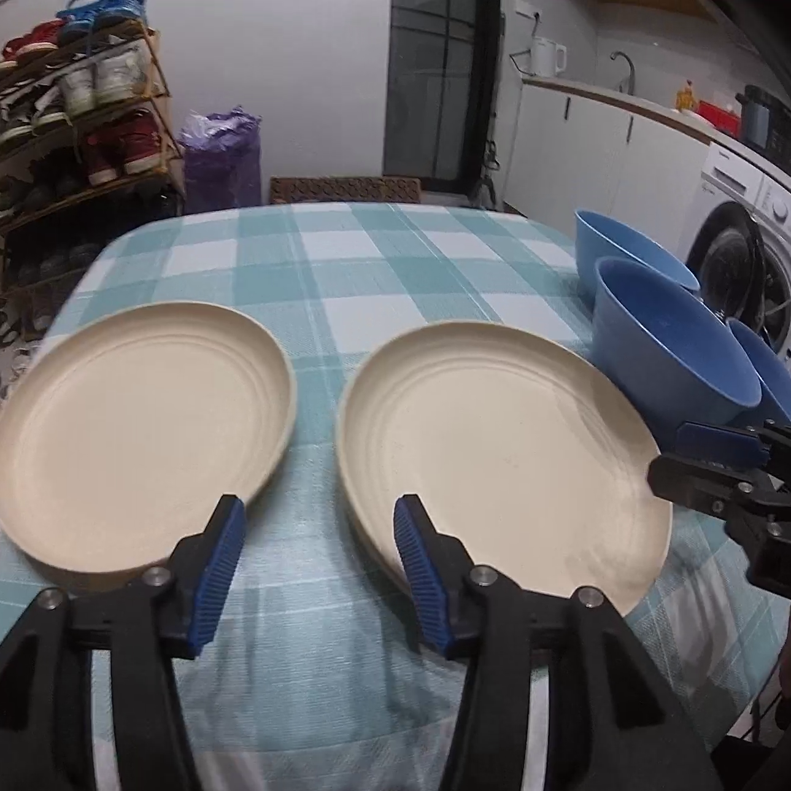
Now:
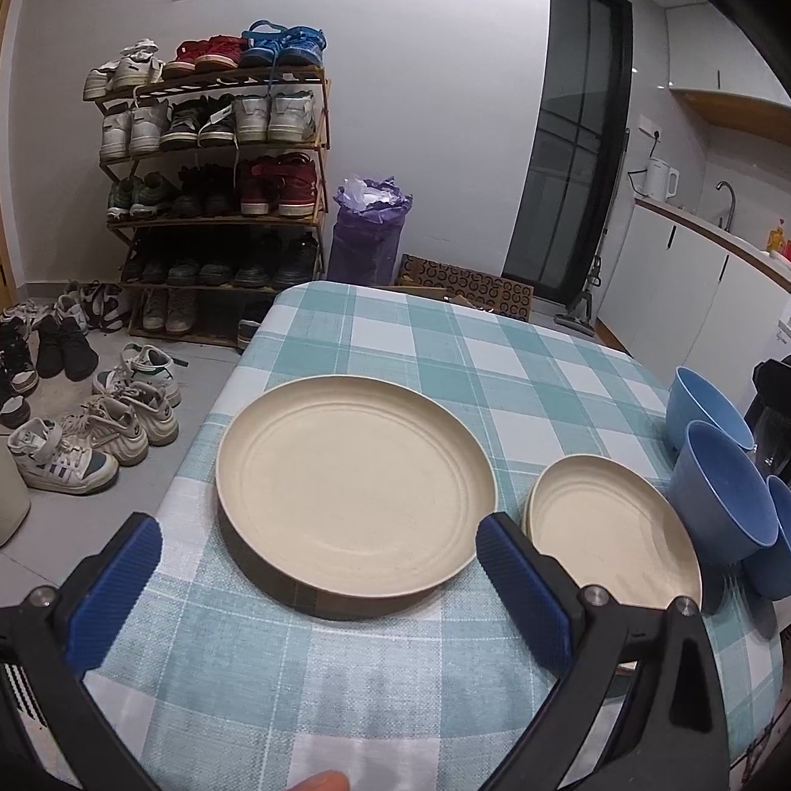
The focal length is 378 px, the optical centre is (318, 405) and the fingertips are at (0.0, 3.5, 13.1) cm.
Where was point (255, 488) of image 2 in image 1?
[29, 466]
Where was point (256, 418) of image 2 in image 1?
[37, 389]
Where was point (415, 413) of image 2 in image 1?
[212, 328]
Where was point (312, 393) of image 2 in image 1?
[95, 341]
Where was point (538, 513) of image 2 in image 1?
[378, 410]
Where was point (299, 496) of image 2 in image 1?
[72, 463]
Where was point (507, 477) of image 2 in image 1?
[339, 376]
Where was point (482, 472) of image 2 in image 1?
[282, 376]
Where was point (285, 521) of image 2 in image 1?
[56, 497]
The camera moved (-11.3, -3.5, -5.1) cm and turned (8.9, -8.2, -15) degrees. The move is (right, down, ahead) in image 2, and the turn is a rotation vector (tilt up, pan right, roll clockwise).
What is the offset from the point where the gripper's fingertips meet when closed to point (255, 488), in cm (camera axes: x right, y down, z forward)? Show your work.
Match in image 1: (29, 466)
Lens distortion: too large to triangulate
Estimated depth ≈ 25.3 cm
Right of the camera ≈ -4.4 cm
Down from the camera ≈ 5.7 cm
From the fingertips = (right, down, depth) - fingertips = (-4.4, 5.7, 25.3) - (0.0, 3.5, 13.1) = (-4.4, 2.2, 12.2) cm
Between the fingers? no
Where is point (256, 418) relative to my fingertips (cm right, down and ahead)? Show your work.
Match in image 1: (37, 389)
Lens distortion: too large to triangulate
Estimated depth ≈ 29.2 cm
Right of the camera = (x - centre x) · depth / focal length = (256 - 318) · 29.2 / 378 = -4.8 cm
Down from the camera = (y - centre y) · depth / focal length = (418 - 405) · 29.2 / 378 = 1.0 cm
From the fingertips = (right, down, depth) - fingertips = (-4.8, 1.0, 29.2) - (0.0, 3.5, 13.1) = (-4.8, -2.5, 16.1) cm
Between the fingers? no
